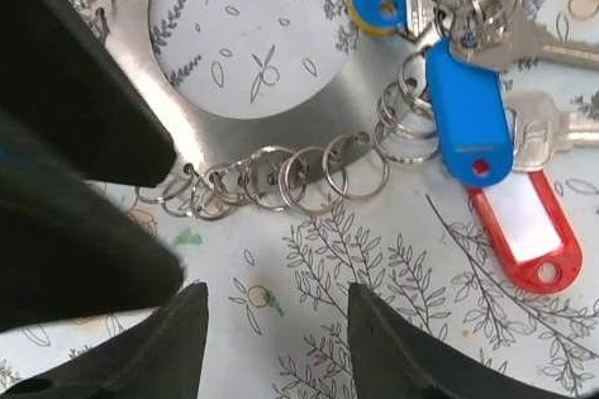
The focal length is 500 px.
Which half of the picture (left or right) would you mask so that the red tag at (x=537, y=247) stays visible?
left
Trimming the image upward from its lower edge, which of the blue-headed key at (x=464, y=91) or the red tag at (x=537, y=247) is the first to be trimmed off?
the red tag
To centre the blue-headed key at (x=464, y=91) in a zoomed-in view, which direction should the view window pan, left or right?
right
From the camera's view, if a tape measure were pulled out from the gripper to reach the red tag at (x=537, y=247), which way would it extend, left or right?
right
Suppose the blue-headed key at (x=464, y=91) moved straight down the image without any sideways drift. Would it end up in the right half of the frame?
yes
